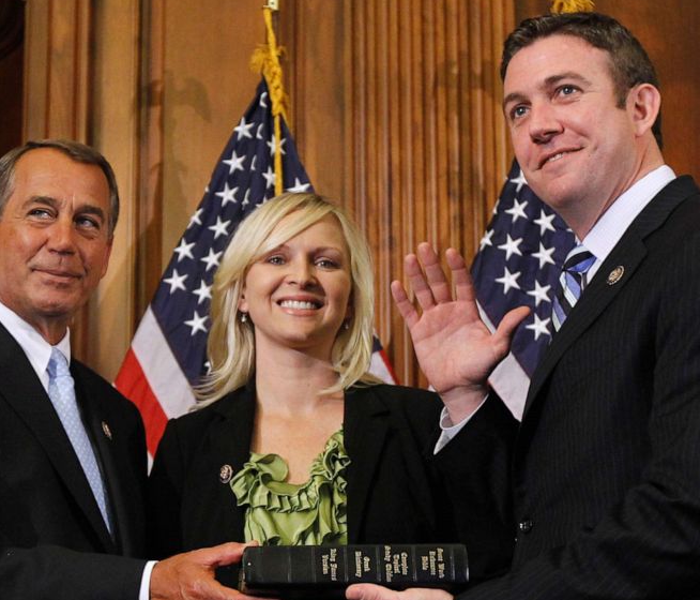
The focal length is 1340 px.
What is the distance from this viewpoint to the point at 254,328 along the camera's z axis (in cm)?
345

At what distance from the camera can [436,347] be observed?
269 cm

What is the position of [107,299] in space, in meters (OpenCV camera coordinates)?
(-0.91, 0.00, 4.99)

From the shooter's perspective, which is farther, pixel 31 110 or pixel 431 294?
pixel 31 110

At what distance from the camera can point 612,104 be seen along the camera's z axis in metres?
2.54

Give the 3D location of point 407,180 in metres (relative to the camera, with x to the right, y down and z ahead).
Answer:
(0.21, -0.44, 5.01)

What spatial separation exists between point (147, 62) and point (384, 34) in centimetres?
93

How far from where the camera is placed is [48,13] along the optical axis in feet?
17.3

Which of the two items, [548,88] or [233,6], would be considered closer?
[548,88]

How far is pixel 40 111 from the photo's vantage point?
518cm

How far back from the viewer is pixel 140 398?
15.1 feet

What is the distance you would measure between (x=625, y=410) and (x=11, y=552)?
113 centimetres

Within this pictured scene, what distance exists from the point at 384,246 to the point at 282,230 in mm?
1633

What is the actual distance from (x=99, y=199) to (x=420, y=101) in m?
2.15

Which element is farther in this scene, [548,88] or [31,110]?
[31,110]

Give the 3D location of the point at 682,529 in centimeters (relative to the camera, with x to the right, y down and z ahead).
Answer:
(48, 33, 193)

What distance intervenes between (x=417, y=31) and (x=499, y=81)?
37cm

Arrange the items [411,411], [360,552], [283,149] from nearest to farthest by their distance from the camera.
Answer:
[360,552]
[411,411]
[283,149]

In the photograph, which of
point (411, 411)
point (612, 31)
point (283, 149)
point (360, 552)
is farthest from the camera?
point (283, 149)

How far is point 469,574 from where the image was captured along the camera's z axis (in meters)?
2.44

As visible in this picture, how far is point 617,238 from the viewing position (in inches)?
94.9

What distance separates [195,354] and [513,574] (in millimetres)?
2684

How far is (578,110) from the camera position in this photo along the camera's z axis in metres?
2.53
